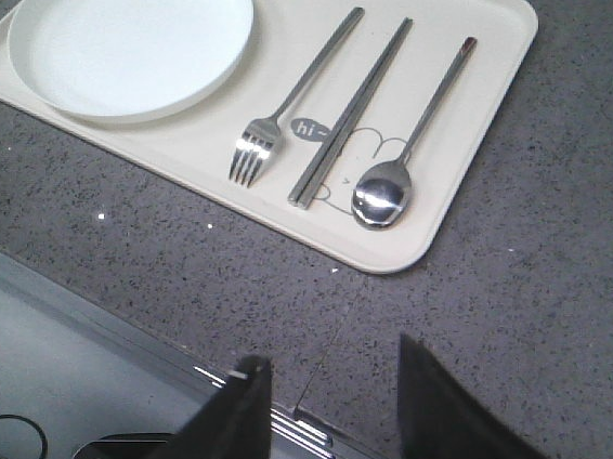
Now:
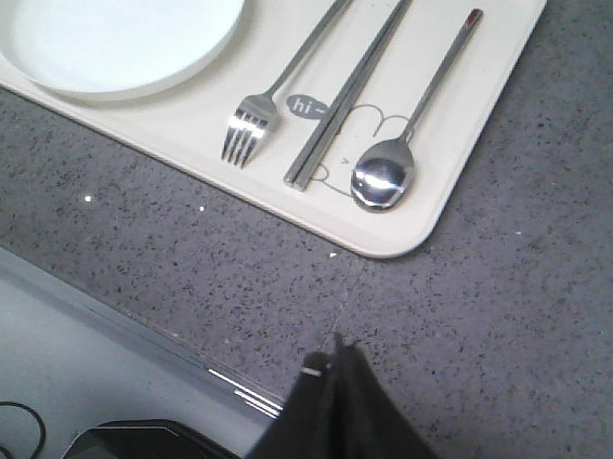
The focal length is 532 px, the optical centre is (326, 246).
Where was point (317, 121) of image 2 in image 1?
[320, 143]
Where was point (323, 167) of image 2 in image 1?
[325, 187]
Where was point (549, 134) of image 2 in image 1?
[540, 156]
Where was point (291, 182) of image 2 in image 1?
[295, 201]
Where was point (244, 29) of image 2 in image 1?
[250, 56]
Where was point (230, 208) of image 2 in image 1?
[236, 225]
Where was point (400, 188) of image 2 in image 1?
[398, 207]
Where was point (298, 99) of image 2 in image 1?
[301, 122]
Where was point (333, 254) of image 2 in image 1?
[334, 270]
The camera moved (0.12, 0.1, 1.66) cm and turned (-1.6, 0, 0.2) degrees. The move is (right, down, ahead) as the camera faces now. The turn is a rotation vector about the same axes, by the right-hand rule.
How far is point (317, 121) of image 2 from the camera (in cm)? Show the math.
Match in image 1: (320, 143)
Lens distortion: small
Corrected for the turn = (320, 143) rotated by (1.6, 0, -0.2) degrees = (320, 128)
Disparity in y = 128 - 121 = 7 px, too small to triangulate
Depth ~ 36.0 cm
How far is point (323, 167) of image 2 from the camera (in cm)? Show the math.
Match in image 1: (325, 187)
Lens distortion: small
Corrected for the turn = (325, 187) rotated by (1.6, 0, -0.2) degrees = (325, 172)
Disparity in y = 172 - 167 = 5 px, too small to triangulate
Depth ~ 34.6 cm
